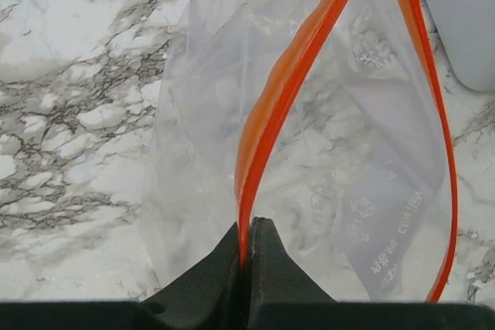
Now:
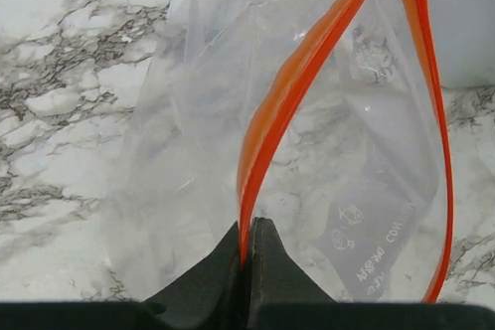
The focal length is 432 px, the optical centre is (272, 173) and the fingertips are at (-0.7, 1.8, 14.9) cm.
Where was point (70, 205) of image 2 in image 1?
[117, 210]
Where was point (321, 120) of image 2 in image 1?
[333, 117]
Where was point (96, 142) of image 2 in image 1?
[141, 152]
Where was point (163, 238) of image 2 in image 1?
[200, 240]
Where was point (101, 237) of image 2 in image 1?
[145, 240]
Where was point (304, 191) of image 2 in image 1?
[320, 186]
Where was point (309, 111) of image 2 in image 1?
[324, 111]
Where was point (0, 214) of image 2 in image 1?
[55, 219]
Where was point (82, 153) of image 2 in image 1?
[128, 162]
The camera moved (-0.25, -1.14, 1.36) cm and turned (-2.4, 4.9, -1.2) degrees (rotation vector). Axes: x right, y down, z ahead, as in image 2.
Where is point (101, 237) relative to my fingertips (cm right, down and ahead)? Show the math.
Same point in image 1: (145, 240)
Lens distortion: small
Corrected for the turn = (145, 240) rotated by (2.4, -4.9, 1.2) degrees = (103, 220)
Disparity in y = 220 - 237 = -17 px
Pixels from centre = 220 - 173 = 47 px
Depth = (focal length * move down - pixels from centre * move ahead) / disparity = (432 * (-1.14) - 47 * 1.36) / (-17) = (-492.48 - 63.92) / (-17) = -556.4 / (-17) = 32.7 cm
Right of the camera = (x - centre x) * depth / focal length = (101 - 272) * 32.7 / 432 = -12.9 cm
Down from the camera = (y - centre y) * depth / focal length = (237 - 173) * 32.7 / 432 = 4.8 cm
From the fingertips = (right, down, depth) - fingertips = (-12.9, 4.8, 32.7) - (-0.7, 1.8, 14.9) = (-12.2, 3.0, 17.8) cm
Would the fingertips close on that exact spot? no
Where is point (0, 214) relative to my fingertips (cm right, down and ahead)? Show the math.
Same point in image 1: (55, 219)
Lens distortion: small
Corrected for the turn = (55, 219) rotated by (2.4, -4.9, 1.2) degrees = (7, 197)
Disparity in y = 197 - 214 = -17 px
Pixels from centre = 197 - 173 = 24 px
Depth = (focal length * move down - pixels from centre * move ahead) / disparity = (432 * (-1.14) - 24 * 1.36) / (-17) = (-492.48 - 32.64) / (-17) = -525.12 / (-17) = 30.9 cm
Right of the camera: about -19.7 cm
Down from the camera: about 3.0 cm
From the fingertips = (right, down, depth) - fingertips = (-19.7, 3.0, 30.9) - (-0.7, 1.8, 14.9) = (-19.0, 1.2, 16.0) cm
Would the fingertips close on that exact spot? no
